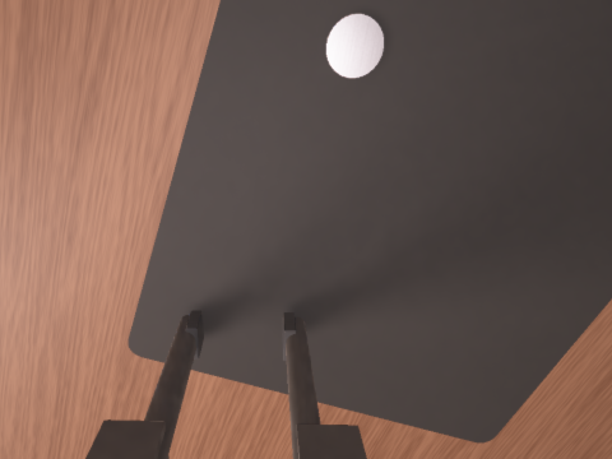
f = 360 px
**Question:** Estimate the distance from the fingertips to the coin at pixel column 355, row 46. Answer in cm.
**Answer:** 13.1 cm from the fingertips.

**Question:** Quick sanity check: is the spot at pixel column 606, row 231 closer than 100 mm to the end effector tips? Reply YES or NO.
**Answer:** NO

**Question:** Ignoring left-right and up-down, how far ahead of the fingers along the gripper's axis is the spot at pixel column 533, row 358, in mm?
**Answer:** That'd be 7 mm.

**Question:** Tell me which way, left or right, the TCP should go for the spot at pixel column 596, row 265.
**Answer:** Easy: right.

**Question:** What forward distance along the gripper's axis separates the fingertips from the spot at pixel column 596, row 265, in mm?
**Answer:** About 8 mm.

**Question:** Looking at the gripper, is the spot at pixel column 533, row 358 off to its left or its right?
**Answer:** Right for the spot at pixel column 533, row 358.

